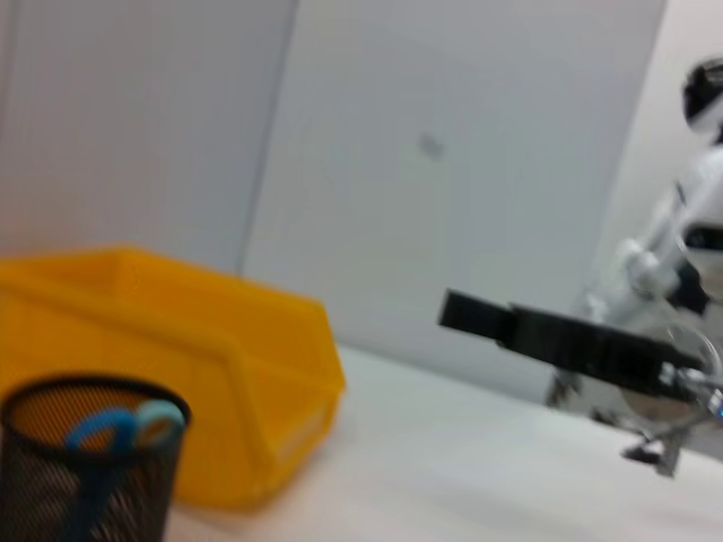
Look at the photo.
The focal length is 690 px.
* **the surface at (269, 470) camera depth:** 41 cm
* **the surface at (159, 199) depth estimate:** 65 cm
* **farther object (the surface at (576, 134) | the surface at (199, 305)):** the surface at (576, 134)
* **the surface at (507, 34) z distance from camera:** 74 cm
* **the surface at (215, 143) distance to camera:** 71 cm
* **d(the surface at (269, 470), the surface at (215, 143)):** 40 cm
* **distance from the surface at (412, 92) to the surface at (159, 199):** 31 cm
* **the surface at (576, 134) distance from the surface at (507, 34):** 13 cm
